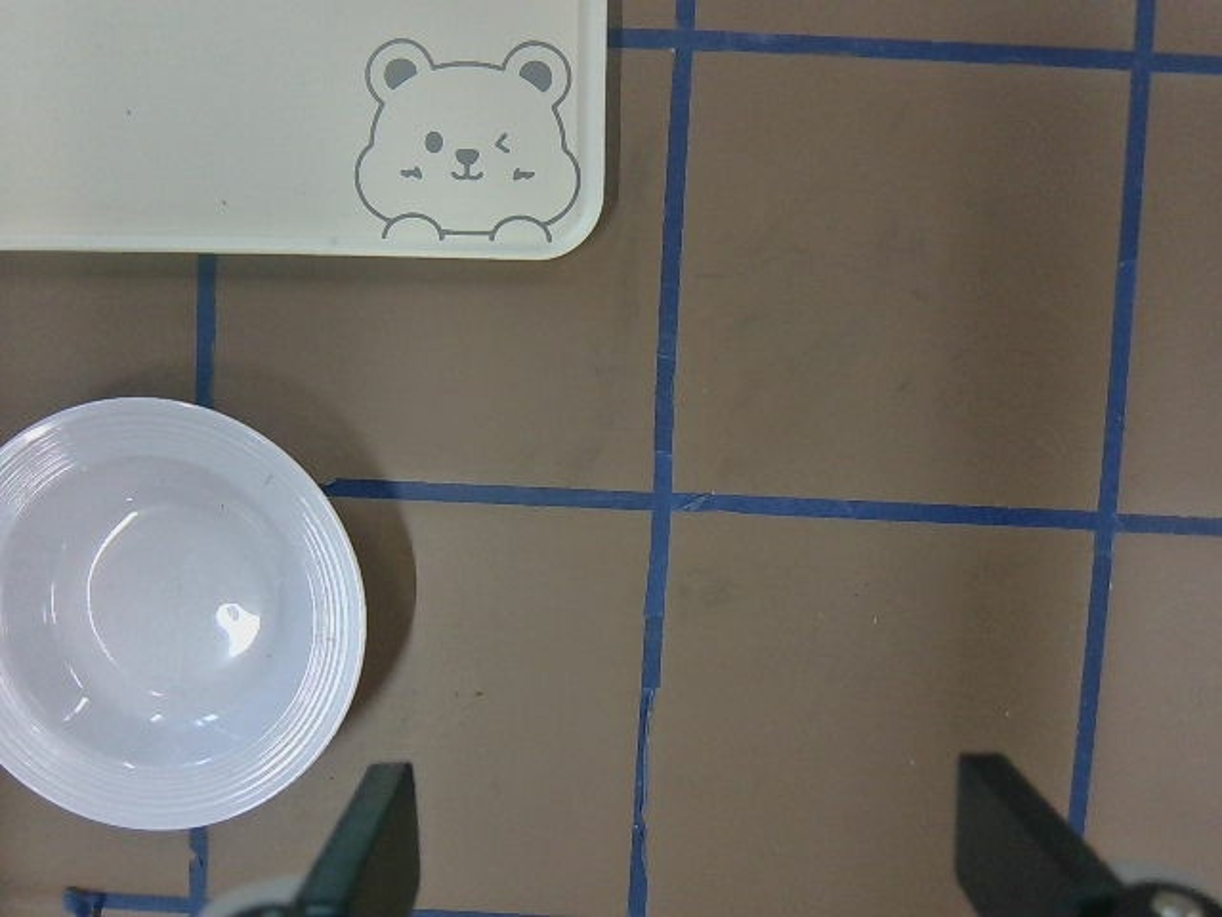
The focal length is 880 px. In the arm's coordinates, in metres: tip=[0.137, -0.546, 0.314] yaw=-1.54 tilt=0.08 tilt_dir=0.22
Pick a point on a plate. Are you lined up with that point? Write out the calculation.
Plate: at (184, 597)
Where the gripper would land: (648, 556)
Error right in the picture ≈ -0.251 m
Error up in the picture ≈ -0.018 m
Picture right, in the arm's axes = (cos(yaw), sin(yaw)) = (cos(-1.54), sin(-1.54)) = (0.031, -1.000)
Picture up, in the arm's axes = (-sin(yaw), cos(yaw)) = (1.000, 0.031)
Move = error right × picture right + error up × picture up = -0.251 × (0.031, -1.000) + (-0.018) × (1.000, 0.031) = (-0.026, 0.250) m
Target = tip + move = (0.137, -0.546) + (-0.026, 0.250) = (0.111, -0.296) m
Length of the move = √((-0.026)² + 0.250²) = 0.251 m
Lined up (within 0.02 m)? 0.251 ≥ 0.02, so no
